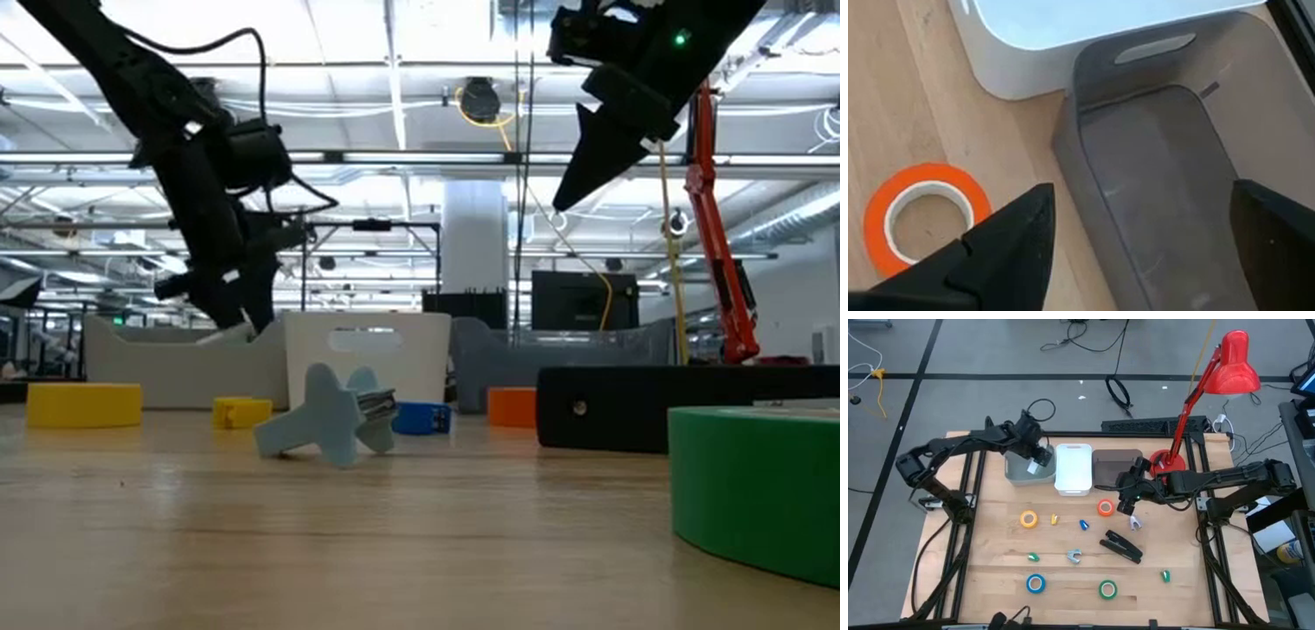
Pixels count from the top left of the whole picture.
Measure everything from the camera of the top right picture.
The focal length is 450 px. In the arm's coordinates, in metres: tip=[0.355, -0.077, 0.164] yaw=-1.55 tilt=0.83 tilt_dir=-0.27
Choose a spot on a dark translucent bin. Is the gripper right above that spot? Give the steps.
Dark translucent bin: at (1159, 189)
Where the gripper would land: (1027, 272)
Offset right in the image ≈ 0.086 m
Offset up in the image ≈ 0.056 m
Image right, in the arm's axes = (cos(yaw), sin(yaw)) = (cos(-1.55), sin(-1.55)) = (0.021, -1.000)
Image up, in the arm's axes = (-sin(yaw), cos(yaw)) = (1.000, 0.021)
Move = offset right × image right + offset up × image up = 0.086 × (0.021, -1.000) + 0.056 × (1.000, 0.021) = (0.058, -0.085) m
Goal = tip + move = (0.355, -0.077) + (0.058, -0.085) = (0.413, -0.162) m
Distance to move = √(0.058² + (-0.085)²) = 0.103 m
Lined up (within 0.02 m)? 0.103 ≥ 0.02, so no
